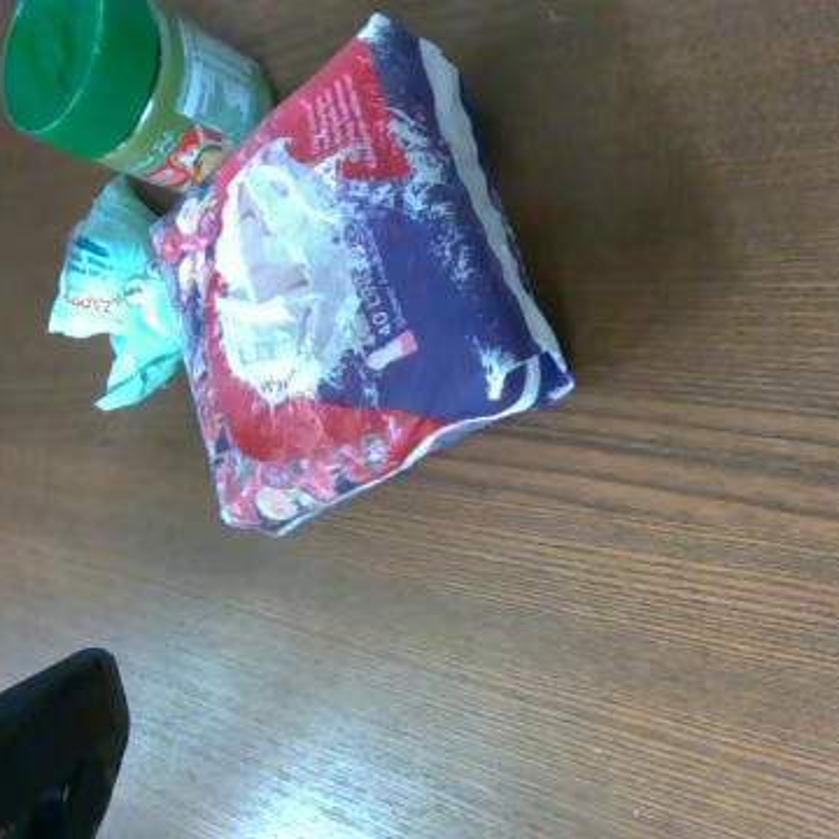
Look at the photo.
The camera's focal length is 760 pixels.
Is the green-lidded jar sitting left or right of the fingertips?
left
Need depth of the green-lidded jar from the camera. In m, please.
0.274
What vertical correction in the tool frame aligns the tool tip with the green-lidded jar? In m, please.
up: 0.066
